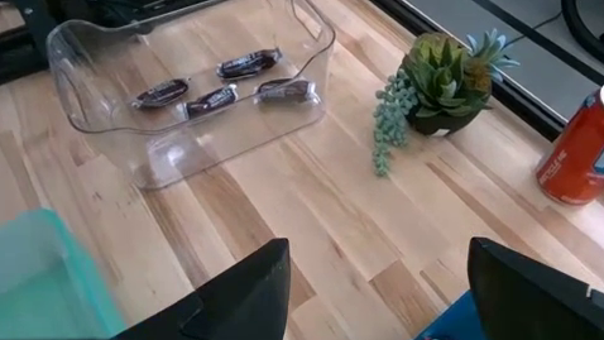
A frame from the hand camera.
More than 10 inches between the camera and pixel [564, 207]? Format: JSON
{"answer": true}
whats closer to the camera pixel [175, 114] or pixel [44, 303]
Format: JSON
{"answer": "pixel [44, 303]"}
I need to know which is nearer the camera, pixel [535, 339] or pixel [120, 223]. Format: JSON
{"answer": "pixel [535, 339]"}
